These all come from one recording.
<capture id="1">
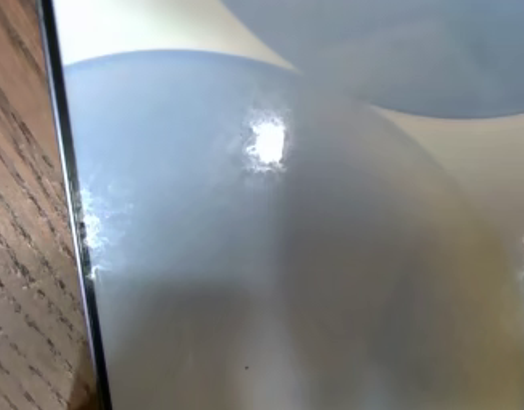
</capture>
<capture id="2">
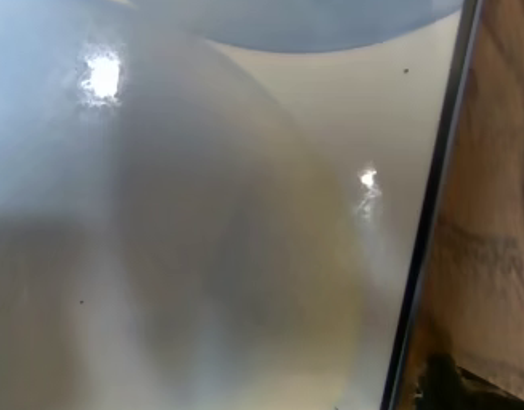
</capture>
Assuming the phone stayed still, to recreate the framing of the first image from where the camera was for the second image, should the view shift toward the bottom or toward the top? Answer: Toward the top.
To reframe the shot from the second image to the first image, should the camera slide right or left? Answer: Left.
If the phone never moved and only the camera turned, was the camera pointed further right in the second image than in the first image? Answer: Yes.
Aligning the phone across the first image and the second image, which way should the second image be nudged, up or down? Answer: Down.
